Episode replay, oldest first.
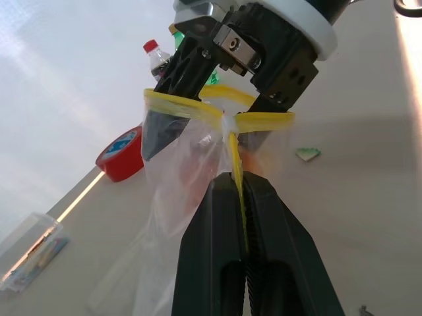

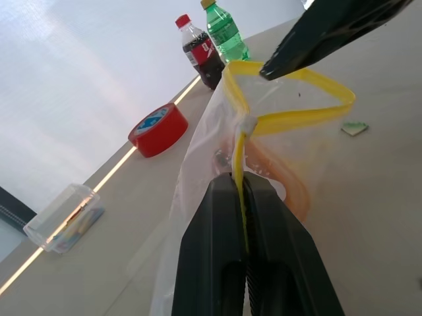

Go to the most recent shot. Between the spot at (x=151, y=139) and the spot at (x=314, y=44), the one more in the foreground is the spot at (x=314, y=44).
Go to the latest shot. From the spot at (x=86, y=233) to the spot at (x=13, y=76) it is 503 mm.
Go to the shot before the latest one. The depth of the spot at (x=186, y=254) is 63 mm.
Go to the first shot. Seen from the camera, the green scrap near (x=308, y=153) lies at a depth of 249 mm.
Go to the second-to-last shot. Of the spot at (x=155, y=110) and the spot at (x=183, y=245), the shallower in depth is the spot at (x=183, y=245).
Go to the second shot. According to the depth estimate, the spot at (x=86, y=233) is 405 mm from the camera.
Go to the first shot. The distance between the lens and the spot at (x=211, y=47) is 143 mm.
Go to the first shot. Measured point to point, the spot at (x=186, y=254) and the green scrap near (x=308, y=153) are 213 mm apart.
